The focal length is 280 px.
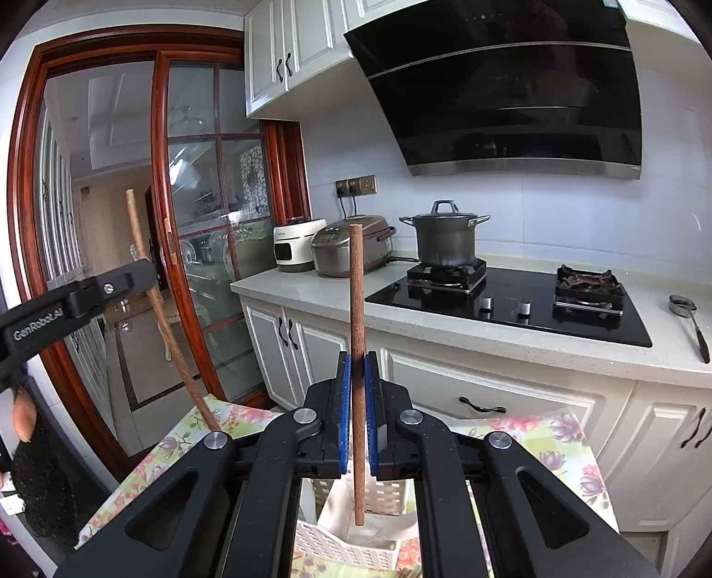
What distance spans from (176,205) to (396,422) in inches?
57.56

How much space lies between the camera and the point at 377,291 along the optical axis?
89.9cm

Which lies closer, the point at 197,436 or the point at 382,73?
the point at 197,436

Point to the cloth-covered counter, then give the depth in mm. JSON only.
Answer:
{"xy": [539, 439], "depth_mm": 363}

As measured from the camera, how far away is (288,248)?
49.58 inches

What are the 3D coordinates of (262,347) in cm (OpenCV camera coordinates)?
(-45.4, 28.5, 131.4)

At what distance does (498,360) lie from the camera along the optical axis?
1.834 feet

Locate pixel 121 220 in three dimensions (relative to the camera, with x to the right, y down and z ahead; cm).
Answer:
(-438.6, -129.3, 385.8)

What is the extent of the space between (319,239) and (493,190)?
28.13 inches

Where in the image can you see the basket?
(350,547)

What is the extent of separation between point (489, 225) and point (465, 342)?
635mm

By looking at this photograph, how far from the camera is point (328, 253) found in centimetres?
109.7

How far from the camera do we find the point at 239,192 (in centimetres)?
141.8

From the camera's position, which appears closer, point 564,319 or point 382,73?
point 564,319

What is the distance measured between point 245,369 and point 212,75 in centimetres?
175.8

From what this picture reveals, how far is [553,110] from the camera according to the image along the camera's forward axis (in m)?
0.568

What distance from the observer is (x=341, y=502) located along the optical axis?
0.235 meters

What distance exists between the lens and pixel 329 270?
1.122 metres

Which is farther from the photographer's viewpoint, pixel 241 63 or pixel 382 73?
pixel 241 63
